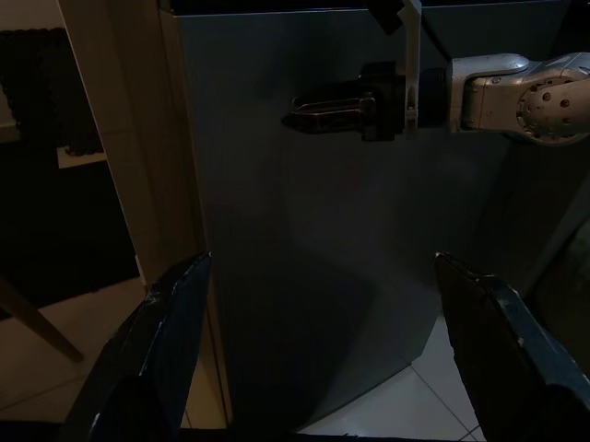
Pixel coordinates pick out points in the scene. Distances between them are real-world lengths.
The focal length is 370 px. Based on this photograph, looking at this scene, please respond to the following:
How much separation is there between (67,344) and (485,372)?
1154 mm

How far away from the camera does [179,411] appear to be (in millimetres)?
82

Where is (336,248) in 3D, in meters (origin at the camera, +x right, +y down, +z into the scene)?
(0.051, 0.040, 0.520)

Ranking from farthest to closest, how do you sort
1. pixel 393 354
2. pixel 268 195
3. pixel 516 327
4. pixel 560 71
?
pixel 393 354
pixel 268 195
pixel 560 71
pixel 516 327

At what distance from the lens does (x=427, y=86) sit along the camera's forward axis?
1.024 ft

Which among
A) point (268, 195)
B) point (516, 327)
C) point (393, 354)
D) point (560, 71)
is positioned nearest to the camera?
point (516, 327)

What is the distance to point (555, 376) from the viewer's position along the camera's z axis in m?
0.06

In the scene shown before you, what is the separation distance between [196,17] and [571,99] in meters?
0.28

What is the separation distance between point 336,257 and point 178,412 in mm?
459

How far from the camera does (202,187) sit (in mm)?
367

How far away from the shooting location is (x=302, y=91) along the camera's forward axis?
13.75 inches

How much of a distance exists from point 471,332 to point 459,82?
269 millimetres

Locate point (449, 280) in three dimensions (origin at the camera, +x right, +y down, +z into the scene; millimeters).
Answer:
(40, 16, 100)

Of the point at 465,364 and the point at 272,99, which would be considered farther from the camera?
the point at 272,99

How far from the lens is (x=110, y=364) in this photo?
67 mm

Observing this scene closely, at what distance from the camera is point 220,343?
1.741 feet

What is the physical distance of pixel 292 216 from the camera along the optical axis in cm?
44.3

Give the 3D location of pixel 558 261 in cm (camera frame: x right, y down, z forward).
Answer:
(64.7, 10.5, 93.0)

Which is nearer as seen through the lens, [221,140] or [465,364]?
[465,364]

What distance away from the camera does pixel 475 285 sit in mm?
85

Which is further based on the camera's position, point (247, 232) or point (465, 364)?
point (247, 232)

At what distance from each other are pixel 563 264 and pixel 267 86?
927 mm

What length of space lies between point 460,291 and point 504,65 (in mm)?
263
